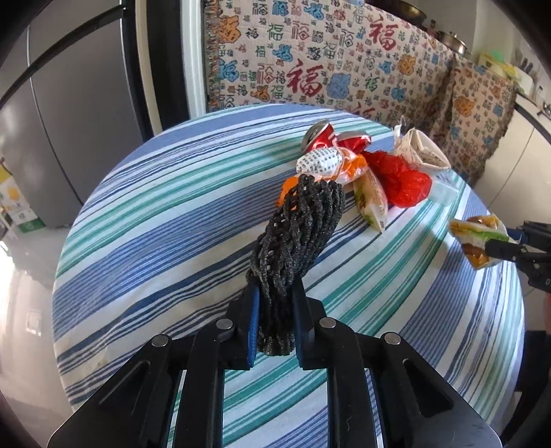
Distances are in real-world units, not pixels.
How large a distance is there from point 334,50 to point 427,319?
659 mm

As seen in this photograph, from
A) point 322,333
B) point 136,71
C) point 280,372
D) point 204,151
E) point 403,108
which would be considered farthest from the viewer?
point 403,108

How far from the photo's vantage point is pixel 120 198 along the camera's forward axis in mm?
190

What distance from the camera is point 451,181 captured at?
0.219m

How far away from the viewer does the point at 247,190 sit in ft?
0.679

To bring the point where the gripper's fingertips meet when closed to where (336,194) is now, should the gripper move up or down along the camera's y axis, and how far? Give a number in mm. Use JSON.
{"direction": "up", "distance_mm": 56}

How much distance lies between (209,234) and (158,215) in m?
0.058

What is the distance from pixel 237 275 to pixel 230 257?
1.6 centimetres

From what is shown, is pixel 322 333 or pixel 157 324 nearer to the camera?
pixel 322 333

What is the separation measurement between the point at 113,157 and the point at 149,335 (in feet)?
2.072

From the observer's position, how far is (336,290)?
0.147 metres

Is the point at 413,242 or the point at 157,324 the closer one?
the point at 157,324

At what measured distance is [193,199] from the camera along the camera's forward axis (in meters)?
0.195

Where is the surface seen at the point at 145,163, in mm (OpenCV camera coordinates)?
(-167, -85, 230)

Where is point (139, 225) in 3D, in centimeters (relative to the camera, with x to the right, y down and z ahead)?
(-12.5, -0.3, 17.0)

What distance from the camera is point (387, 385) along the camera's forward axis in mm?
44

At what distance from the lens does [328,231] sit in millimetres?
119

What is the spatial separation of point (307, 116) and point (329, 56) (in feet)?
1.048

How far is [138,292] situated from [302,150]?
22.9cm

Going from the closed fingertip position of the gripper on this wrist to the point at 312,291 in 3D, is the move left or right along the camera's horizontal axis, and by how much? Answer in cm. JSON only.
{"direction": "right", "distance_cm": 2.7}

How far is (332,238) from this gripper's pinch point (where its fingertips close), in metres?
0.072

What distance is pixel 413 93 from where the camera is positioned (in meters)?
0.548

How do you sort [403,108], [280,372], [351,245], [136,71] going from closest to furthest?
1. [280,372]
2. [351,245]
3. [136,71]
4. [403,108]

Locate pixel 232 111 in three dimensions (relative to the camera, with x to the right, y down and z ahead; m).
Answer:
(-0.076, -0.216, 0.343)

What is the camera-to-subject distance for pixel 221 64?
430 millimetres

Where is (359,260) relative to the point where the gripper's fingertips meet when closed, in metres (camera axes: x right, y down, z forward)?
(0.070, -0.009, 0.034)

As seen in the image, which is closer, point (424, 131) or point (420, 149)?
point (420, 149)
